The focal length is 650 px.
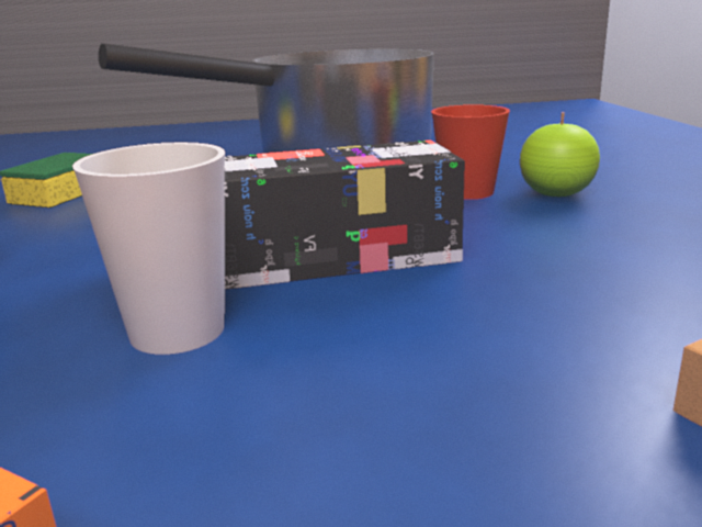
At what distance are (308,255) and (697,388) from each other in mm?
239

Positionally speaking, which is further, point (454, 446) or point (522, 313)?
point (522, 313)

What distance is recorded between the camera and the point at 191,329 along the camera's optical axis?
345 mm

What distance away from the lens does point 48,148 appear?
0.887 metres

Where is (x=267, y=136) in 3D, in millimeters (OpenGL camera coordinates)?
(-91, 137, -704)

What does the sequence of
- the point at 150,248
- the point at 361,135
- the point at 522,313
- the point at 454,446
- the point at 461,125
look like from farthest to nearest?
the point at 361,135 → the point at 461,125 → the point at 522,313 → the point at 150,248 → the point at 454,446

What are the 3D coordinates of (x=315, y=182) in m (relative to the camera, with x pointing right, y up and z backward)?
(-0.022, 0.051, -0.409)

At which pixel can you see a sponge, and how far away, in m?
[43, 181], 0.605 m

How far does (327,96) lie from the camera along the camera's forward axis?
640 millimetres

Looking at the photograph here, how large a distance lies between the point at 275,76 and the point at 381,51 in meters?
0.195

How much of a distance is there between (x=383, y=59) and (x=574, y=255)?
43.9 cm

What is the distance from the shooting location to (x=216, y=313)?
35.6 centimetres

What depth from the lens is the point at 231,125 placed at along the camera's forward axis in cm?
100.4

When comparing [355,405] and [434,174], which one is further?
[434,174]

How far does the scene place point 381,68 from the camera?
636mm

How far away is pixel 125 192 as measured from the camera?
303 millimetres

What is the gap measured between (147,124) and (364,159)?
70.1 cm

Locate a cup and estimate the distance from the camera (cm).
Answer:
(473, 143), 56.4 cm

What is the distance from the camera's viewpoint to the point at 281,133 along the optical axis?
2.229 feet

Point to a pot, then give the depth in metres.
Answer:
(313, 92), 0.642 metres
